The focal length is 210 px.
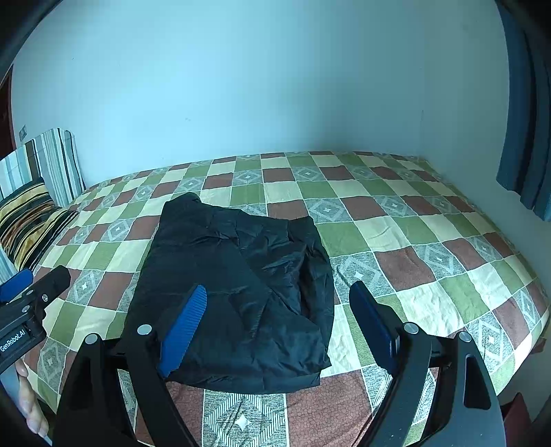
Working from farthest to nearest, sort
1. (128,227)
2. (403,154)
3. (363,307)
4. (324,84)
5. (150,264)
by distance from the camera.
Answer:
(403,154)
(324,84)
(128,227)
(150,264)
(363,307)

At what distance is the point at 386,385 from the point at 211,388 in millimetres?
219

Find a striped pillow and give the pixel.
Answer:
(28, 220)

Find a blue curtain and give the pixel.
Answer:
(527, 138)

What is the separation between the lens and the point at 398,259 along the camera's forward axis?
0.38 metres

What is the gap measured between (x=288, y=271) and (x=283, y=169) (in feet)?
1.77

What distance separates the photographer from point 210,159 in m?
0.90

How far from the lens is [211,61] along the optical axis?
656 millimetres

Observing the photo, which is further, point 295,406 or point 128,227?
point 128,227

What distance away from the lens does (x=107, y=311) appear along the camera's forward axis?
0.29 m

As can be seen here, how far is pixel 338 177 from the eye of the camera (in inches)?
26.75

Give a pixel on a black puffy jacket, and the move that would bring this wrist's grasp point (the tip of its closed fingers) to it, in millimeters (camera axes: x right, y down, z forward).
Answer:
(241, 275), offset (-45, 17, 114)

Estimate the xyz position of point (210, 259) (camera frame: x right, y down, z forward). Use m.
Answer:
(-0.089, 0.038, 0.266)

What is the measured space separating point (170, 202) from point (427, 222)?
2.077ft

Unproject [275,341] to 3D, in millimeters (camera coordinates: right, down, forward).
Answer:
(-3, 105, 181)

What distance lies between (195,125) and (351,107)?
706 millimetres

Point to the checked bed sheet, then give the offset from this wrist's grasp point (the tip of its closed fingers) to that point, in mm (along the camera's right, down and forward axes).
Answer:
(413, 241), offset (308, -12, 284)

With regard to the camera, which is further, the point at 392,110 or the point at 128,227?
the point at 392,110

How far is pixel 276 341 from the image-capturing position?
0.18 meters

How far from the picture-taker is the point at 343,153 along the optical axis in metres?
0.87

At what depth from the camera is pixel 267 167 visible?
29.39 inches
